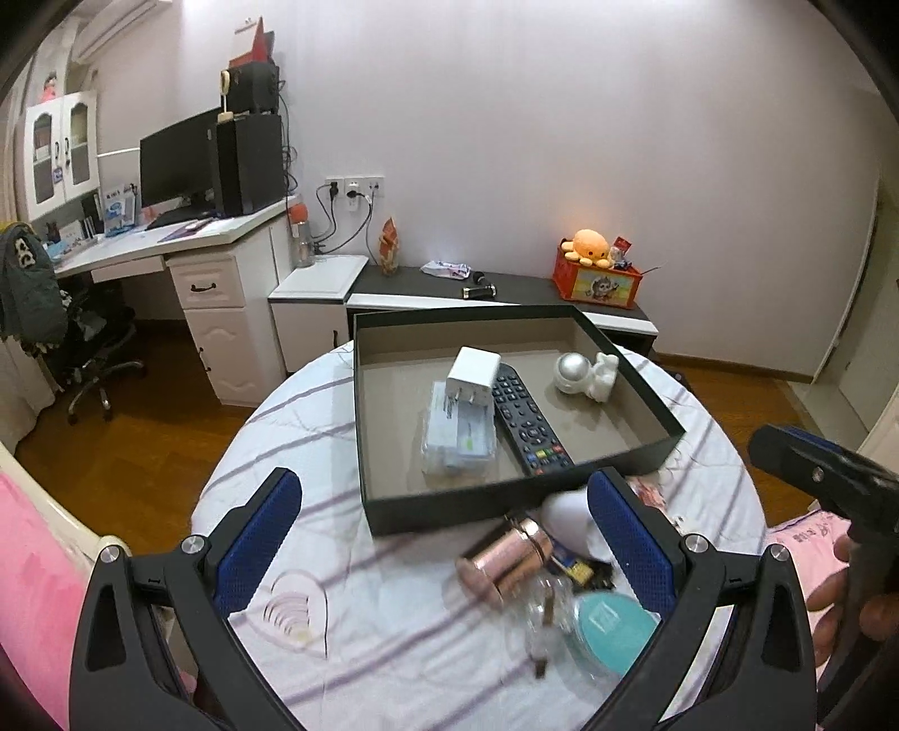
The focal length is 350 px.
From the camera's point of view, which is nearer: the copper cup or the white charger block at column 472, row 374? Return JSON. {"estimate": "copper cup"}
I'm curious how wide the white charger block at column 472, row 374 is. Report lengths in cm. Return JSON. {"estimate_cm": 3.9}
